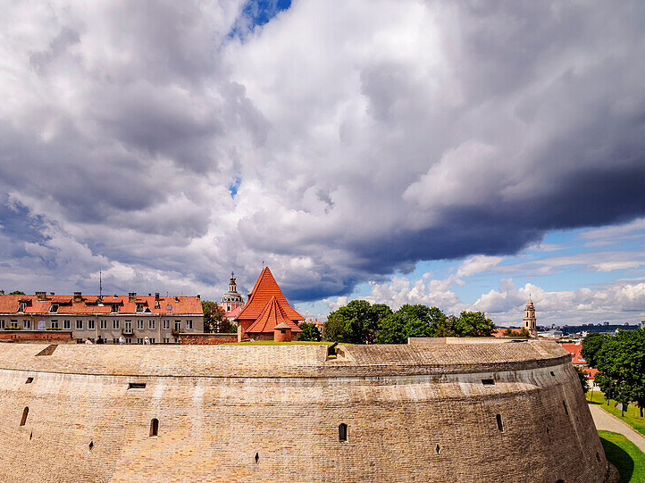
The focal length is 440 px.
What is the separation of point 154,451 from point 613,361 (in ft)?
166

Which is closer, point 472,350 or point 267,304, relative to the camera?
point 472,350

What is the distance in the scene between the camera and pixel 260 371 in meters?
15.8

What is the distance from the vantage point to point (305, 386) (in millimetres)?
15820

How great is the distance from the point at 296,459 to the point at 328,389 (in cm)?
268

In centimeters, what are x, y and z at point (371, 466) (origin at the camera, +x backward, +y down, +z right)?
(-1538, 812, 168)

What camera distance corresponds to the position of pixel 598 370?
212ft

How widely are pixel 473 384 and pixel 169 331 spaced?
143ft

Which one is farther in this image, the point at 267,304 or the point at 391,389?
the point at 267,304

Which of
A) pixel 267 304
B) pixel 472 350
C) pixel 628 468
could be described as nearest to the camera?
pixel 472 350

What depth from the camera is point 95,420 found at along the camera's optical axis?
1553cm

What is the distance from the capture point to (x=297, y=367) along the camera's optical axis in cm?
1596

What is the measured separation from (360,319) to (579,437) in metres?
28.8

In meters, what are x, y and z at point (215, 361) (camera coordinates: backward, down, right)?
(-16.05, 4.66, -4.10)

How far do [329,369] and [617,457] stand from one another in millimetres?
22293

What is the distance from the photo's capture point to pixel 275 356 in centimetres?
1618

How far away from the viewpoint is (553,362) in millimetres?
22699

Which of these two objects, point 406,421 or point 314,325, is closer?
point 406,421

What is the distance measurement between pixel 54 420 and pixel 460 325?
42.0 metres

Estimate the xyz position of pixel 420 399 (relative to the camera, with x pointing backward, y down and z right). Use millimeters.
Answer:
(-16846, 6127, 3619)

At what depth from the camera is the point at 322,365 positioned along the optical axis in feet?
52.7

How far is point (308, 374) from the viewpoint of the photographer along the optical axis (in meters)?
15.9

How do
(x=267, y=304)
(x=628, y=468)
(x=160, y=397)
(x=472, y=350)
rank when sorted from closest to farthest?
(x=160, y=397) < (x=472, y=350) < (x=628, y=468) < (x=267, y=304)
